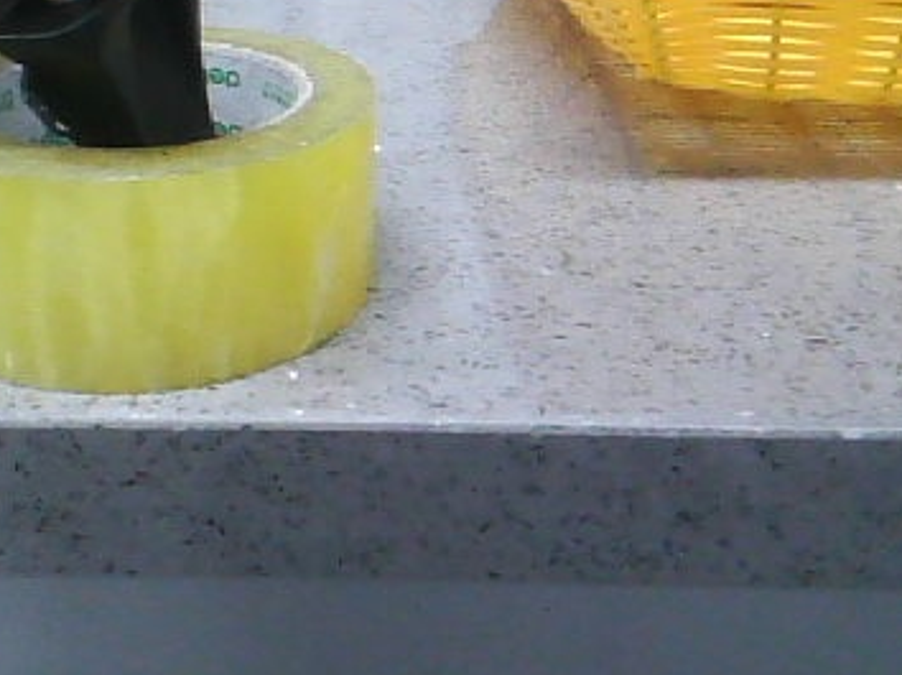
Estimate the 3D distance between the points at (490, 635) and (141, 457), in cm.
9.9
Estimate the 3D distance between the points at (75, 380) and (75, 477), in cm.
2.0
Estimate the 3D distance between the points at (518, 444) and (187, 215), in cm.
8.0
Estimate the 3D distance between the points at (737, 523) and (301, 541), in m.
0.090
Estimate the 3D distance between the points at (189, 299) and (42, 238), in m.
0.032
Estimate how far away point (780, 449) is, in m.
0.250
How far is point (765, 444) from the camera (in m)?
0.250
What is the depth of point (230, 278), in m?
0.256
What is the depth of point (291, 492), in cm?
25.7
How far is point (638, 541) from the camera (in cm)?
26.0
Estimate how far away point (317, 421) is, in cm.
25.2
